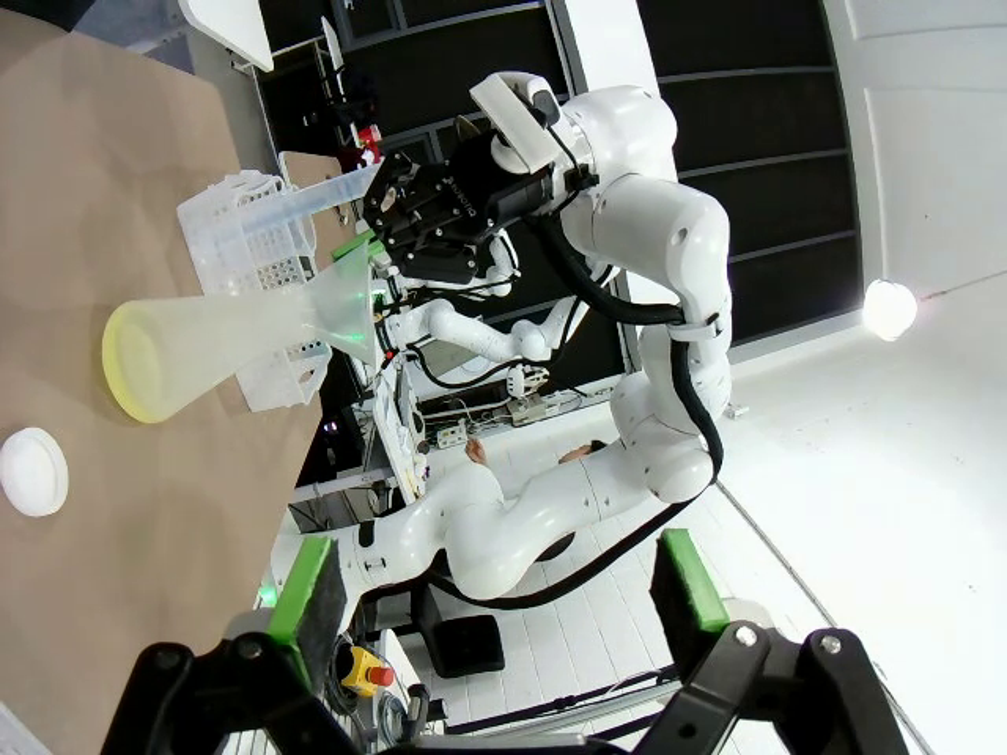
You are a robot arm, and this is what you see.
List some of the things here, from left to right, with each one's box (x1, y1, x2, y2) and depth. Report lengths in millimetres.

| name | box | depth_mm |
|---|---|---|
| white round lid | [0, 428, 68, 517] | 260 |
| white plastic basket | [178, 170, 332, 412] | 590 |
| black chair | [411, 584, 505, 678] | 2677 |

